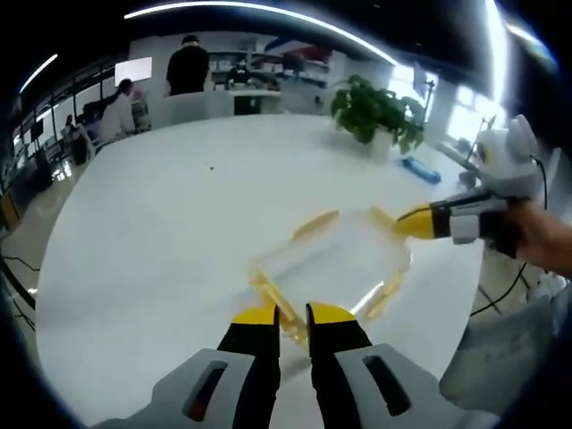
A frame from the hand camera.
Comparing point 324,136 and point 314,207, the smaller distance from the camera belongs to point 314,207.
Comparing point 154,135 and point 147,177, the smaller distance from the camera belongs to point 147,177.
Comparing point 257,227 and point 273,158, the smaller distance from the camera belongs to point 257,227.
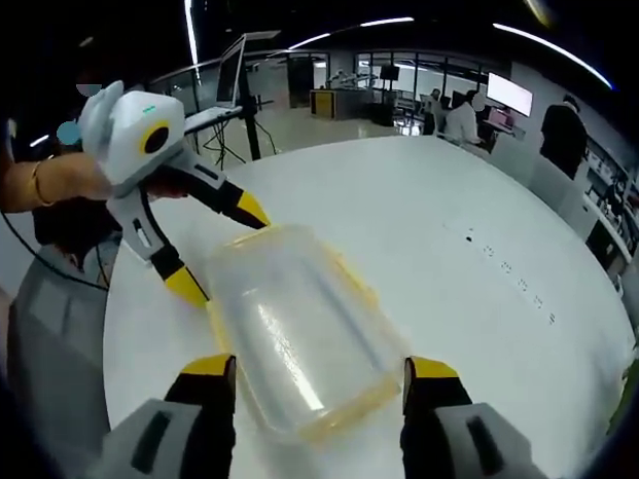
Comparing point 371,188 and point 382,261, the smaller distance from the camera belongs to point 382,261.
Comparing point 424,99 and point 310,324, the smaller distance from the camera belongs to point 310,324.
